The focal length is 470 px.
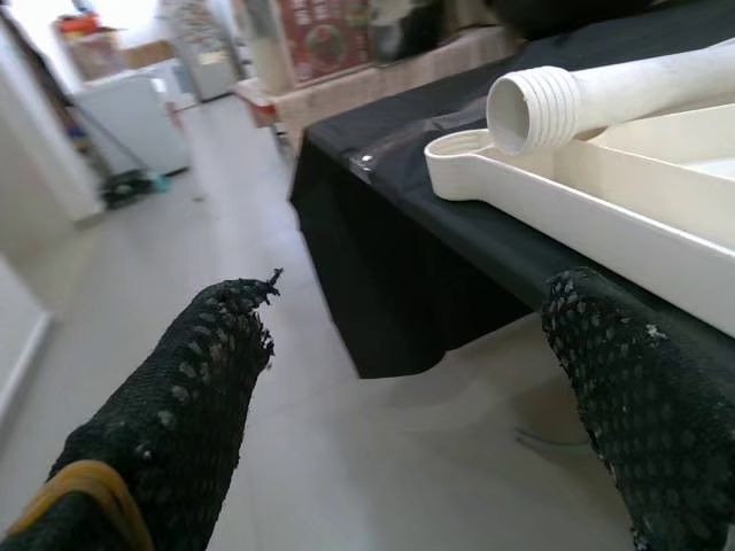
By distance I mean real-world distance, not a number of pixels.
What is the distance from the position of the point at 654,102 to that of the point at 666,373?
315mm

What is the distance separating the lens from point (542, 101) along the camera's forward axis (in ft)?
0.893

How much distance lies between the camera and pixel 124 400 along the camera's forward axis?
6.5cm

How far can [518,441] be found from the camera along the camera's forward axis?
36.22 inches

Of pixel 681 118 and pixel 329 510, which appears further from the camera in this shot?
pixel 329 510

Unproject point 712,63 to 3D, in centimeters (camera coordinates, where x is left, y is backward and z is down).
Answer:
(-24.3, -33.1, -14.6)

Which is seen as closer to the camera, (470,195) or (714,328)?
(714,328)

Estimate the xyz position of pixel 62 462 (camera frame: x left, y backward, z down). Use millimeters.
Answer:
(39, -60, 25)

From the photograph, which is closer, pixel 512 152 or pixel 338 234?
pixel 512 152

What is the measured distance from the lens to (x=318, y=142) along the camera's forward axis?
64.6 cm

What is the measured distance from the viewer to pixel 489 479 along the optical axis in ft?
2.864

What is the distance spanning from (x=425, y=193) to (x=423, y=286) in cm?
54.4

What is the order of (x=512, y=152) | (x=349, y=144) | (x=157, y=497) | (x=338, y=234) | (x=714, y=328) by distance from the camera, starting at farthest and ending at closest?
(x=338, y=234) → (x=349, y=144) → (x=512, y=152) → (x=714, y=328) → (x=157, y=497)

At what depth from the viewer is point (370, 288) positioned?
2.833ft

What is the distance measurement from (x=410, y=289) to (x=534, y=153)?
2.012ft

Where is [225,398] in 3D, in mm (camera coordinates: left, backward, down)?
(23, -77, 21)

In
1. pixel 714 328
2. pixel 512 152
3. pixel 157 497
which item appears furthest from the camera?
pixel 512 152

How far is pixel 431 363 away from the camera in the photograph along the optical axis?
0.988 m

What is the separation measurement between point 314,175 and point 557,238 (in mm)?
540

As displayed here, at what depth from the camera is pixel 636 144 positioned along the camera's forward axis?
0.307m

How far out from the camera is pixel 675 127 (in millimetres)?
307

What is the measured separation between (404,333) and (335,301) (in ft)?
0.500

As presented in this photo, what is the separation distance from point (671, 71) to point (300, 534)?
0.910 m
